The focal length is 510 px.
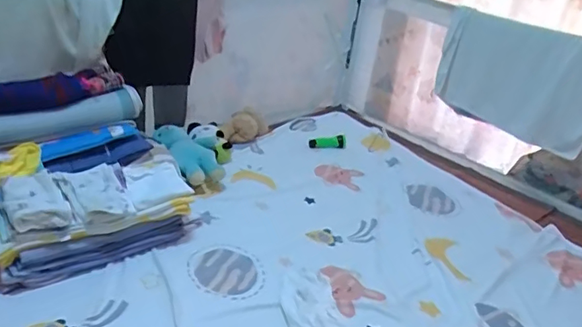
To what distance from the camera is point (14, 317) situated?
1.144 metres

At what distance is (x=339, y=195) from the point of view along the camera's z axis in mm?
1853

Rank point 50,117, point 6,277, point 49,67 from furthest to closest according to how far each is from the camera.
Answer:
point 49,67
point 50,117
point 6,277

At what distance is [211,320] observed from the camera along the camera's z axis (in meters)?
1.239

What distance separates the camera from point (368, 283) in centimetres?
141.6

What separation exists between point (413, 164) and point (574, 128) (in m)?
0.563

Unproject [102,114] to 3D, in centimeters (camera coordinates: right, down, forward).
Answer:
(-60.9, -15.8, 159.6)

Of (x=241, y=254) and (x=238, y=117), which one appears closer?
(x=241, y=254)

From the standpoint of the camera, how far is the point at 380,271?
1475 millimetres

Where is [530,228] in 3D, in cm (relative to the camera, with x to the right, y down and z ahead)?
(74.6, 20.5, 165.9)

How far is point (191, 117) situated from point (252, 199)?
0.901m

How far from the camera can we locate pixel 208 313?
124.3 centimetres

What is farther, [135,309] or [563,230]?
[563,230]

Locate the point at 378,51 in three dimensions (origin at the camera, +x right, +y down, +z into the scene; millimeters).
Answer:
(377, -491, 2284)

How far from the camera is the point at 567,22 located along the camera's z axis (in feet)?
7.968

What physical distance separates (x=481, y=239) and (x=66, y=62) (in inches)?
56.86

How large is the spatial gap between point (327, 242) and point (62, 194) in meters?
0.796

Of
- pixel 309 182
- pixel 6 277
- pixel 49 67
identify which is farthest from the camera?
pixel 309 182

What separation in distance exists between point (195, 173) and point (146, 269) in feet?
1.414

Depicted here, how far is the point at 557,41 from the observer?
5.477 feet

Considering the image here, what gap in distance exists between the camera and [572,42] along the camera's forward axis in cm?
164.2

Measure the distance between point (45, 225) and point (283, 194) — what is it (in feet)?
2.745

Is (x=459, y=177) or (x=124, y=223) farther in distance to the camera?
(x=459, y=177)
